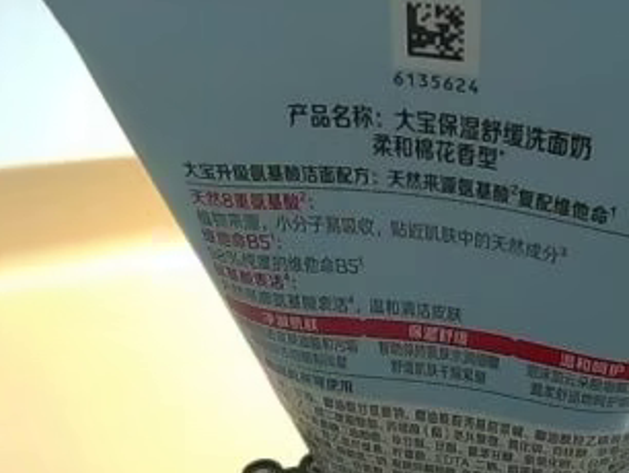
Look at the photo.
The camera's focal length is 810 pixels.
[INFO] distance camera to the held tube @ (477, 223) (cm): 7.6
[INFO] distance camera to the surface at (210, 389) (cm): 49.4
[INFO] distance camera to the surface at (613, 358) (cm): 8.4
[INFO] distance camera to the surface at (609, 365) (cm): 8.5
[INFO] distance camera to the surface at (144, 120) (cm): 7.7
